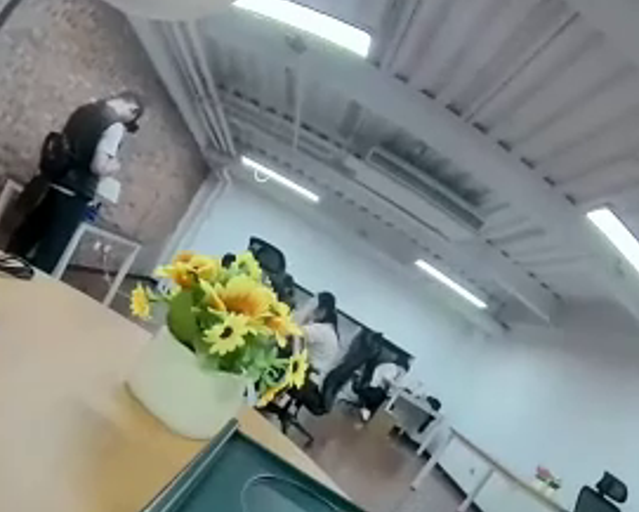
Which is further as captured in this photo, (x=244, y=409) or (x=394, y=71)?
(x=394, y=71)

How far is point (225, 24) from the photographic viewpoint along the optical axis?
2917 millimetres

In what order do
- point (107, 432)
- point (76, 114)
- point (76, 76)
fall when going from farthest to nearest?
point (76, 76) → point (76, 114) → point (107, 432)

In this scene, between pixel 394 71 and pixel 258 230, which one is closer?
pixel 394 71

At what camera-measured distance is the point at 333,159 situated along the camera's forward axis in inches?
173.61

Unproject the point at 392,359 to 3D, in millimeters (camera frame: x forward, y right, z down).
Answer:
(4841, 1045, 1404)

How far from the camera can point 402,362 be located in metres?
4.826

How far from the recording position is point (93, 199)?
2.056 m

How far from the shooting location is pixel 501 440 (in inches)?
159.76

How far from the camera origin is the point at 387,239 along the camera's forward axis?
513.4 cm

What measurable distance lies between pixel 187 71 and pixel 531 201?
351.1 centimetres

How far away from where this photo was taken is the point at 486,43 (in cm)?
223.4

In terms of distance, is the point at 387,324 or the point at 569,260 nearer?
the point at 569,260

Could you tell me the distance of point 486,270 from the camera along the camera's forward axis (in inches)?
176.02

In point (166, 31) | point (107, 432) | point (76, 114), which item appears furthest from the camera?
point (166, 31)

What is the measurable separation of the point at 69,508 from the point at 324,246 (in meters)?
4.930

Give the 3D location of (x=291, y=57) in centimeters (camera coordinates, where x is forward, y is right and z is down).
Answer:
(300.5, -19.2, -171.6)

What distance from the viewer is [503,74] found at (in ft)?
7.837

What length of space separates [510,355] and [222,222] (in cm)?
450.8

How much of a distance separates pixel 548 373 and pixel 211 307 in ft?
16.436

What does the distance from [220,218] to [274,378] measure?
4988mm

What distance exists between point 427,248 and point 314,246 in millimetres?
1559

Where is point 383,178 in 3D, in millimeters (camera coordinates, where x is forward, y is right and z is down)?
(3949, 686, -840)
